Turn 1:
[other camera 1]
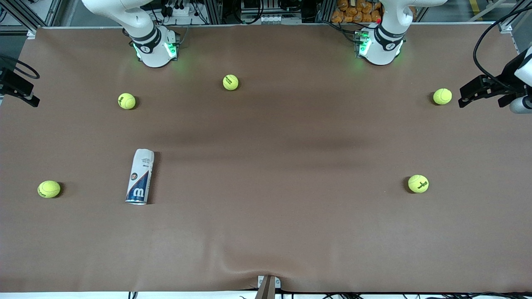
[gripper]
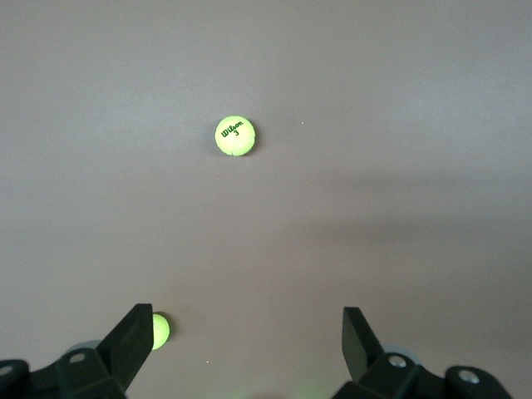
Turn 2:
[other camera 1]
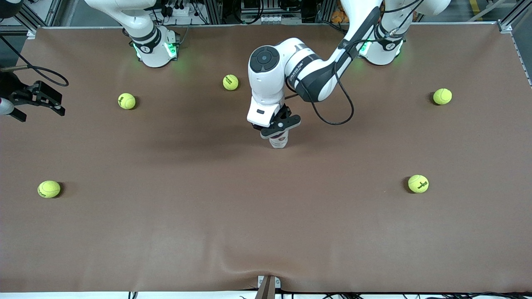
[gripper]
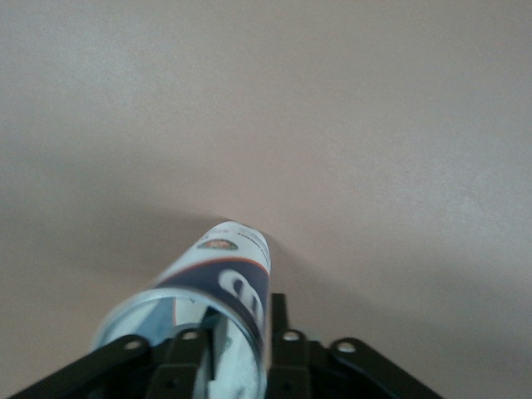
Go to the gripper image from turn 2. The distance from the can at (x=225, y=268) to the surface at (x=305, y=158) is 0.181 m.
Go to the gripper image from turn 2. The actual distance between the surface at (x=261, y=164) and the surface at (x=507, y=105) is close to 0.251 m.
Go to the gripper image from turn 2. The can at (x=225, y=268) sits 0.180 m from the camera.
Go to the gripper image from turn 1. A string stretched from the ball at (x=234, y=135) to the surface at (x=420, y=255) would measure 0.427 m.
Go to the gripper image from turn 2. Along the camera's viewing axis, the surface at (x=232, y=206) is 0.337 m out.
